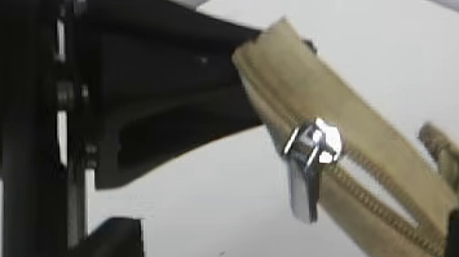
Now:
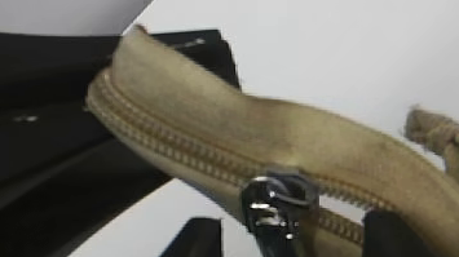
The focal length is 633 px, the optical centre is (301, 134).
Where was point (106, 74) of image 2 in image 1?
[251, 44]
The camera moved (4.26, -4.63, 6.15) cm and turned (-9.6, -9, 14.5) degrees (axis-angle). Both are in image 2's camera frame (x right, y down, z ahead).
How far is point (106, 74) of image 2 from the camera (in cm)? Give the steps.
Same point in image 1: (251, 44)
Lens distortion: small
With the camera's turn undone = (251, 44) rotated by (9.6, 9, -14.5) degrees = (314, -63)
Disparity in x = 314 - 106 = 208 px
Pixels from centre = 314 - 301 = 13 px
Depth = (focal length * move right - pixels from centre * move ahead) / disparity = (633 * 4.26 - 13 * 6.15) / 208 = (2696.58 - 79.95) / 208 = 2616.63 / 208 = 12.6 cm
